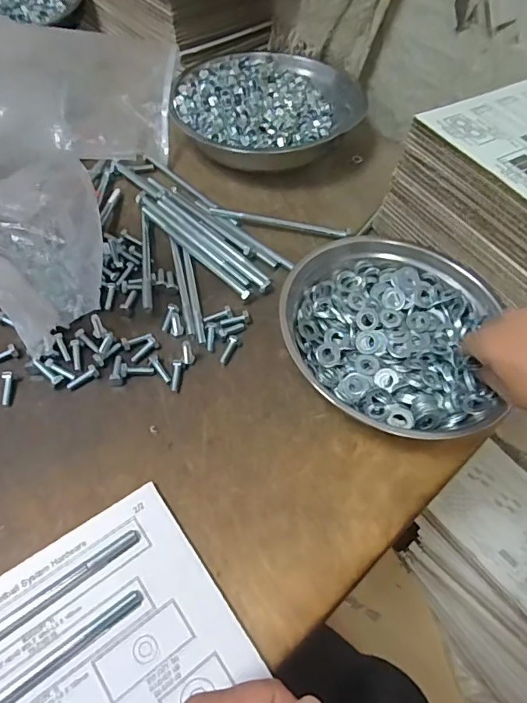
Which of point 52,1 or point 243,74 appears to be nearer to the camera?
point 243,74

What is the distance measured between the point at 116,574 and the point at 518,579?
725mm

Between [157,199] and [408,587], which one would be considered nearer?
[157,199]

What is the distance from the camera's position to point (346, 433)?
1.459ft

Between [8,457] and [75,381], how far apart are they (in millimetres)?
84

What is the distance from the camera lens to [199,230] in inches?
21.88

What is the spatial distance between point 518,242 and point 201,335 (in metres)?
0.309

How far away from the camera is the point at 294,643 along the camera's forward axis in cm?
34.9

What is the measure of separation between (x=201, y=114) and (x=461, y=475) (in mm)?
738

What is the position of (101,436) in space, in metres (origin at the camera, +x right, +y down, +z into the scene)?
(-0.144, 0.075, 0.430)

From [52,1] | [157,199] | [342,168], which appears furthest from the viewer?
[52,1]

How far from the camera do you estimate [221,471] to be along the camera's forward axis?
0.417 m

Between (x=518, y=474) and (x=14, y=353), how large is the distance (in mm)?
856

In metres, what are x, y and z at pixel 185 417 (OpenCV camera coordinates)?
(-0.071, 0.060, 0.442)

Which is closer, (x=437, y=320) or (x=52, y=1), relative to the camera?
(x=437, y=320)

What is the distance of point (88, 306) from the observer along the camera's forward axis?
498 millimetres

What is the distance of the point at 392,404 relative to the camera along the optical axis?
441 mm

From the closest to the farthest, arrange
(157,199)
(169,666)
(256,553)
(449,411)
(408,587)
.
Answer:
(169,666) → (256,553) → (449,411) → (157,199) → (408,587)

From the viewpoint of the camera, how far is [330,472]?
42.4cm

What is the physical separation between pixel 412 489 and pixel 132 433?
25.0cm

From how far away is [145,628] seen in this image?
0.344m

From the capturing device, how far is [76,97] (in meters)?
0.631

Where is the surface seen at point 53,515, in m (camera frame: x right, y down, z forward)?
(-0.169, 0.132, 0.389)
